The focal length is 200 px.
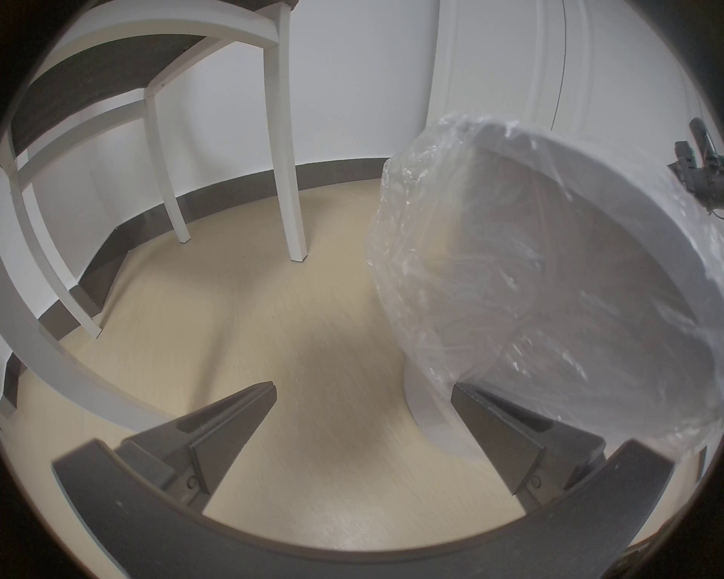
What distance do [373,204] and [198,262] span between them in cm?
51.6

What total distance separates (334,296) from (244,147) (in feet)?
1.878

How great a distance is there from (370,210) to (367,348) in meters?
0.436

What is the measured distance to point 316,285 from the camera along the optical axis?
1.078 feet

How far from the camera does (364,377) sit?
0.225 metres

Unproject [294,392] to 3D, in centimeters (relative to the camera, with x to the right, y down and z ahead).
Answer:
(-7.9, 11.9, 20.6)

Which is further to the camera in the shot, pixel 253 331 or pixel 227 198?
pixel 227 198

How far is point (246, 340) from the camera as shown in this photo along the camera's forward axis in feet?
0.805

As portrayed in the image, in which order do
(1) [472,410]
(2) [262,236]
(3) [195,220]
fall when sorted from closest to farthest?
(1) [472,410]
(2) [262,236]
(3) [195,220]

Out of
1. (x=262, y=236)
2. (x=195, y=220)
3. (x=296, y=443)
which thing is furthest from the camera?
(x=195, y=220)

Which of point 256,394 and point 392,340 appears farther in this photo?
point 392,340

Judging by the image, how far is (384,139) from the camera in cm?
69.5

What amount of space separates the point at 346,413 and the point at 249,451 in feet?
0.383

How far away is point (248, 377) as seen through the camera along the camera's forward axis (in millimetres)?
211

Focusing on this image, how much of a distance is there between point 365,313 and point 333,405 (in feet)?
0.454

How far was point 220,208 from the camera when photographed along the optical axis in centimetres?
52.9

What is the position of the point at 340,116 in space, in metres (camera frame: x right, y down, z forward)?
(-0.077, -0.620, 0.547)

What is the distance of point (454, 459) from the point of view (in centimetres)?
15.8

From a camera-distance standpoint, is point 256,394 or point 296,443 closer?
point 256,394

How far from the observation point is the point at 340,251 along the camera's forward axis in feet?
1.310

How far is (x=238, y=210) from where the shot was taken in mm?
539

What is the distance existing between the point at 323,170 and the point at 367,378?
28.62 inches

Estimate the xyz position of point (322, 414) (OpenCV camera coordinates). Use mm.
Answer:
(-43, 137, 191)
